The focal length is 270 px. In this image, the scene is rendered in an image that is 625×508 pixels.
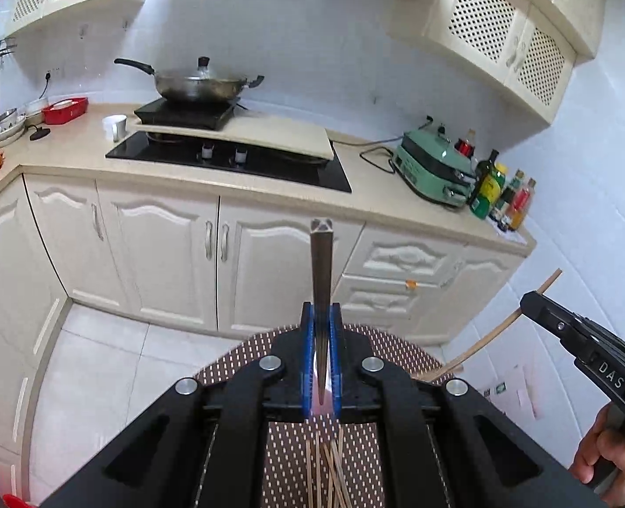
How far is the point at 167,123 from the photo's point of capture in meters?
0.625

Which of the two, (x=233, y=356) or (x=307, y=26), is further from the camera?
(x=307, y=26)

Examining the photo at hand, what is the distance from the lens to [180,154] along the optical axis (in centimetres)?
68.0

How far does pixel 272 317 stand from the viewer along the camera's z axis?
102.6 cm

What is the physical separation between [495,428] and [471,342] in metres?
1.434

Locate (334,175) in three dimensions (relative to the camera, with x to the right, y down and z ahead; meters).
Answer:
(0.067, -0.240, 0.809)

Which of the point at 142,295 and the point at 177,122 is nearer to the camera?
the point at 177,122

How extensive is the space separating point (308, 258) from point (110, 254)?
69.8 cm

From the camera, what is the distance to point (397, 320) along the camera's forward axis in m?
1.106

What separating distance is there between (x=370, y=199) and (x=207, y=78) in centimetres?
59.6

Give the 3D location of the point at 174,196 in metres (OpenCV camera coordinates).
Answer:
(-0.367, -0.149, 0.640)

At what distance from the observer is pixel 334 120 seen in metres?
1.069

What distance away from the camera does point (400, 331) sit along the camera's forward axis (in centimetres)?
118.4

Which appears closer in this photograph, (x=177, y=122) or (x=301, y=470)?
(x=301, y=470)

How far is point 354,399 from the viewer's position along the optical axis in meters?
0.067

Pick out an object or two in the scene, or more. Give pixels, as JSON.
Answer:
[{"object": "dark square-ended chopstick", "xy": [321, 263]}]

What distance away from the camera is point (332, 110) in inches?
40.88

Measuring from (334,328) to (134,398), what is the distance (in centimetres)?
114.2
